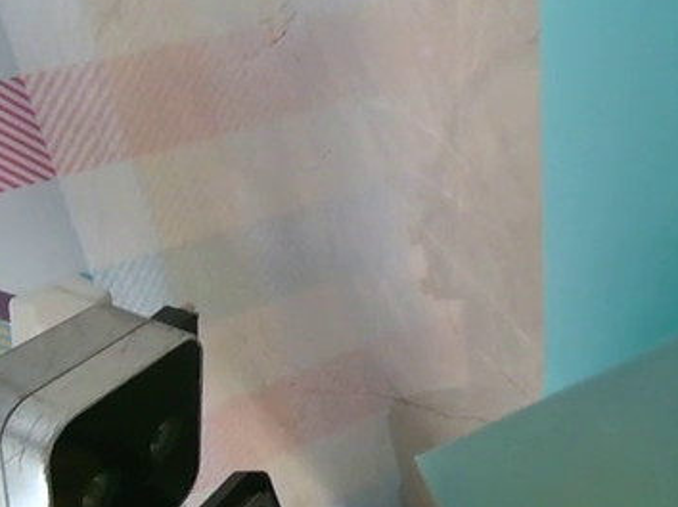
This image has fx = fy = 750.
pixel (293,163) observed depth = 17.5 centimetres
camera range to pixel (140,454) = 14.7 centimetres
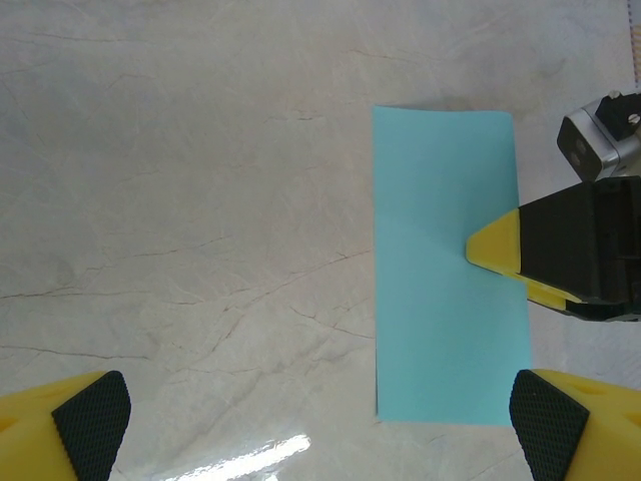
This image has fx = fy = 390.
pixel (511,43) observed depth = 36.0 centimetres
camera range to pixel (74,160) = 15.0 centimetres
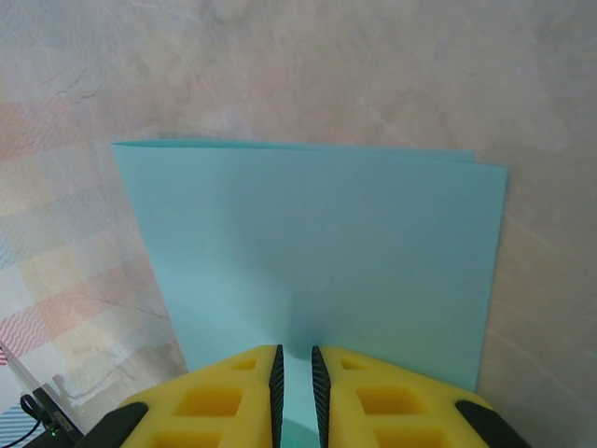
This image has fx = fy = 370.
pixel (267,280) observed depth = 9.5 centimetres
camera range to pixel (297,175) = 7.5 centimetres
